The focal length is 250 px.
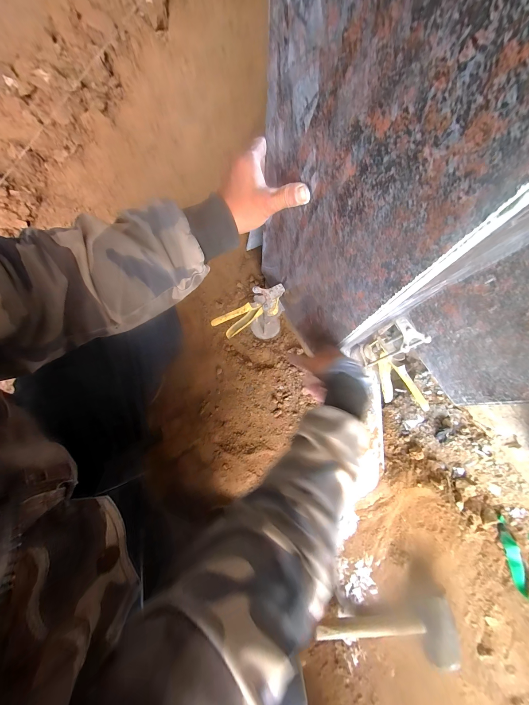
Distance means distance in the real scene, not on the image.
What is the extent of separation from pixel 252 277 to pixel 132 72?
950mm

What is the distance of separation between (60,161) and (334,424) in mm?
1140

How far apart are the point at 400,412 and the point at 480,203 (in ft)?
2.032

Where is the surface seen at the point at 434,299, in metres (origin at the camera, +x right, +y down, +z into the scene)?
(0.329, -0.103, 0.479)

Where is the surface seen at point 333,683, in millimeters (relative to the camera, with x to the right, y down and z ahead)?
(138, 663, 495)

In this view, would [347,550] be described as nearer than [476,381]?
No

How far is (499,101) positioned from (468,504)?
76.3cm

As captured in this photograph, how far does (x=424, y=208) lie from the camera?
18.4cm

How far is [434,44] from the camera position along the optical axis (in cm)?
13.6

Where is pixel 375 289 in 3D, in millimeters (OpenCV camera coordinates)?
(124, -70, 276)

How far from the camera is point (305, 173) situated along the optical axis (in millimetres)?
288

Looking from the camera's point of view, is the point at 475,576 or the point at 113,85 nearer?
the point at 475,576

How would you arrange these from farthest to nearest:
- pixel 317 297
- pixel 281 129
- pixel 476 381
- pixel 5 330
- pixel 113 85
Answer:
pixel 113 85 > pixel 476 381 > pixel 317 297 > pixel 281 129 > pixel 5 330

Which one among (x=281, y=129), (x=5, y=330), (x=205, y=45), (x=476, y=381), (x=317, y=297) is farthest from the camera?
(x=205, y=45)

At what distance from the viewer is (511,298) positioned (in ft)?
1.189

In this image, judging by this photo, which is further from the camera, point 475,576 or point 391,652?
point 475,576

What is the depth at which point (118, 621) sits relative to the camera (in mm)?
167

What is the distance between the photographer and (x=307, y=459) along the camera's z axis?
273 mm

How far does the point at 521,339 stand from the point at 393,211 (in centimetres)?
34.4

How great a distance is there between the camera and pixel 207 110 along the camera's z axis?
920 millimetres

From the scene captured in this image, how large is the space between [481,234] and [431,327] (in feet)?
1.356

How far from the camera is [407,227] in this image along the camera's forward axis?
0.670ft

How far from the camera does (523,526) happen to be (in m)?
0.603
